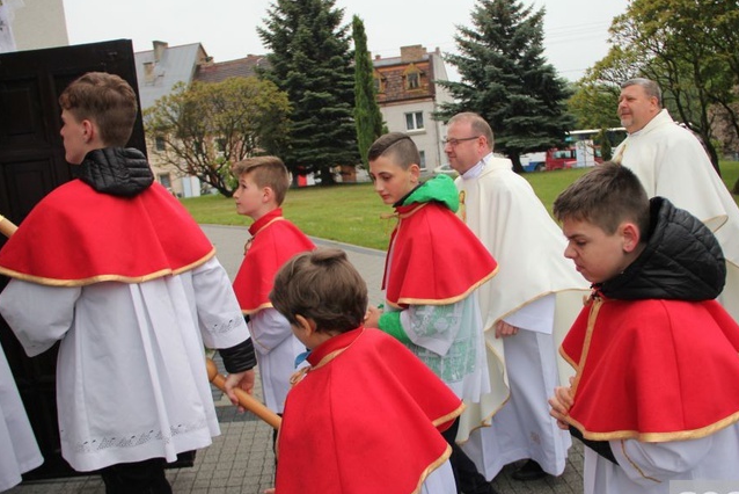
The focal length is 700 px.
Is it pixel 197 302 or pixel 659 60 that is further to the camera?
pixel 659 60

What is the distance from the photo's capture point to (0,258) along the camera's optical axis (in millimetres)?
2793

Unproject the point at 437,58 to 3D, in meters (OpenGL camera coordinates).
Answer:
(5.15, 14.29, -52.84)

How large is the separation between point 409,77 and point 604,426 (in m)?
49.6

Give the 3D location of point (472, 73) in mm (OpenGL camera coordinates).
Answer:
(5144, 8686, -34861)

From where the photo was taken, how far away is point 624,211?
7.27 ft

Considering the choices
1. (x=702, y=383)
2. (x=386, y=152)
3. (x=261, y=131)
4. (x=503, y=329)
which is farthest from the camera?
(x=261, y=131)

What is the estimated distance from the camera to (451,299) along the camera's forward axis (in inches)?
128

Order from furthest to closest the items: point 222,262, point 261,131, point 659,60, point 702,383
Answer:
point 261,131
point 659,60
point 222,262
point 702,383

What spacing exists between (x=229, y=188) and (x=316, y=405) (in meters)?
34.2

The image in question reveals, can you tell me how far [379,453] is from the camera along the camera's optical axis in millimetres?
2145

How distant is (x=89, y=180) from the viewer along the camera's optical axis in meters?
2.86

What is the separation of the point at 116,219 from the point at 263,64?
46098mm

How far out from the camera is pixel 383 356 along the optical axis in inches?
93.9

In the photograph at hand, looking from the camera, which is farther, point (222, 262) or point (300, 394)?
point (222, 262)

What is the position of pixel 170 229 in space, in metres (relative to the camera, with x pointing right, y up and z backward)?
(-0.85, 0.08, -3.00)

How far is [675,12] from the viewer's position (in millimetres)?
19267

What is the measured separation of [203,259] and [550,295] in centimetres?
216

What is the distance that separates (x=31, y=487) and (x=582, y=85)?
26.5m

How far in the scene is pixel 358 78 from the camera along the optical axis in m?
35.8

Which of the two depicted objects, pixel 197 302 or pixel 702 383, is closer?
pixel 702 383

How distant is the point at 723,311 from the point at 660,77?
23.0 meters

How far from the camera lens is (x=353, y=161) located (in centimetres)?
3773
